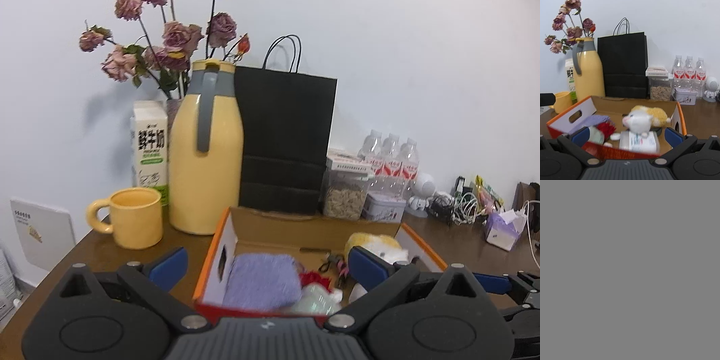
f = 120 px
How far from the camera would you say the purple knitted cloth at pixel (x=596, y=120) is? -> 34 cm
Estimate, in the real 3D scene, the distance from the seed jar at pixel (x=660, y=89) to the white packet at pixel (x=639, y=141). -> 33 cm
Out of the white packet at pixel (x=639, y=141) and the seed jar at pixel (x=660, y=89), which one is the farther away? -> the seed jar
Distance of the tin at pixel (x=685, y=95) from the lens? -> 48 cm
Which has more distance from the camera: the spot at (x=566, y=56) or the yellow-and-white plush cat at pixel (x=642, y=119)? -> the spot at (x=566, y=56)
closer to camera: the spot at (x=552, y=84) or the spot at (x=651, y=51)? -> the spot at (x=651, y=51)
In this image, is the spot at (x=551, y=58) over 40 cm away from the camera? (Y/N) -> Y
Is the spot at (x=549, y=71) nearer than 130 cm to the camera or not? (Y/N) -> Y
